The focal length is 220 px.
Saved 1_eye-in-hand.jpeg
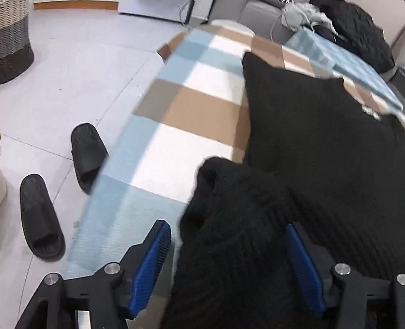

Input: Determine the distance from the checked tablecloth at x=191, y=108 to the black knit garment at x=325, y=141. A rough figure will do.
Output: It comes to 14 centimetres.
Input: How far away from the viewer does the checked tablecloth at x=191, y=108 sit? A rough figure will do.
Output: Roughly 21 centimetres.
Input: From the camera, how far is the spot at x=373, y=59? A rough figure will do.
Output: Around 123 centimetres.
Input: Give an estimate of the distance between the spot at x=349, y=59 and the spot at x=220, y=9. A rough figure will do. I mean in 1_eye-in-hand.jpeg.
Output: Looks like 95 centimetres.
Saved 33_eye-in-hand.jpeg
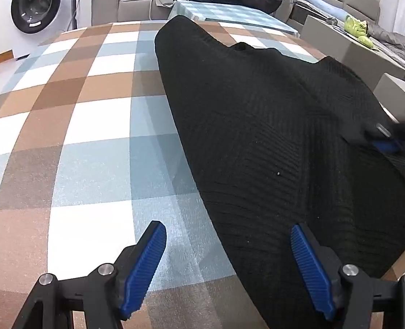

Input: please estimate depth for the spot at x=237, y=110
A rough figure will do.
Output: Roughly 19 centimetres.
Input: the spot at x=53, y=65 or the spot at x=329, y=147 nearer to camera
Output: The spot at x=329, y=147 is nearer.
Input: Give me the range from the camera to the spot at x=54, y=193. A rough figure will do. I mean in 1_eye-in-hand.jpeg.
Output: It's roughly 61 centimetres from the lens.
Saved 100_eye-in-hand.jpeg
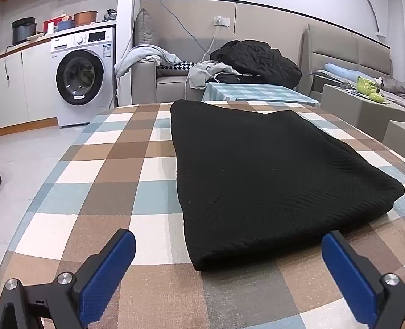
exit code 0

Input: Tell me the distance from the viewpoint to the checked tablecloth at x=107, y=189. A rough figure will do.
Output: The depth is 28 centimetres.
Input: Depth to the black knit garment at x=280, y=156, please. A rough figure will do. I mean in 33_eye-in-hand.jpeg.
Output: About 17 centimetres from the camera.
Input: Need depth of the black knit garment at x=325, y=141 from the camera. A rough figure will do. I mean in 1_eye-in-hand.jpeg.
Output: 21 centimetres from the camera.
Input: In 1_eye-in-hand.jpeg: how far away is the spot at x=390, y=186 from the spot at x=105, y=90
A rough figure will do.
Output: Somewhere around 110 centimetres.
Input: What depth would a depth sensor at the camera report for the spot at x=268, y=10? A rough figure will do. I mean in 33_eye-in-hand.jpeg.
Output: Approximately 152 centimetres.
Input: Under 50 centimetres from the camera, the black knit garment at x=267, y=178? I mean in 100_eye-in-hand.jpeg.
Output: Yep
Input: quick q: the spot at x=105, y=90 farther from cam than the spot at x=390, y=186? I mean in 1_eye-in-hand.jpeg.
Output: Yep
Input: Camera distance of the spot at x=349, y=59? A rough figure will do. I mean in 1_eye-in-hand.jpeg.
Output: Looks like 105 centimetres.
